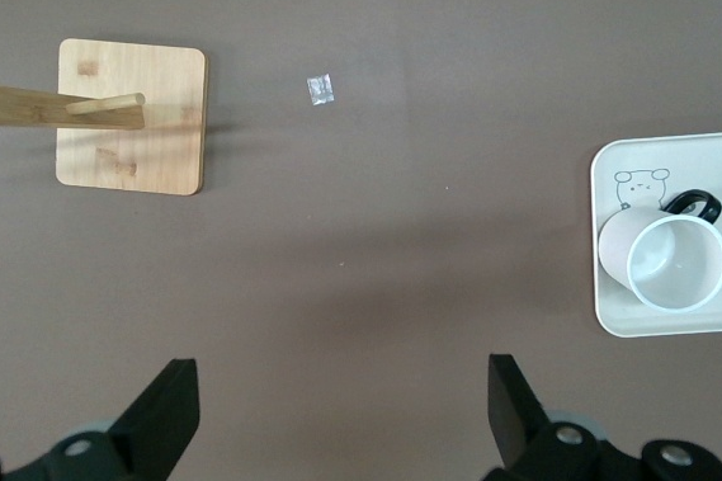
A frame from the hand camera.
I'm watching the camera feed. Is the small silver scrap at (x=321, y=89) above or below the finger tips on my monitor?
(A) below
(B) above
B
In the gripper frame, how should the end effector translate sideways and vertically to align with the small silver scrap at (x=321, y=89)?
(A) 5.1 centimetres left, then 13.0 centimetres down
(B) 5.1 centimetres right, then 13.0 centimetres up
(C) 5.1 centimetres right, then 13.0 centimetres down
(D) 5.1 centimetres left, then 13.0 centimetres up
D
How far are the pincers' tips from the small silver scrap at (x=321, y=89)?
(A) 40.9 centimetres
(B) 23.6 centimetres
A
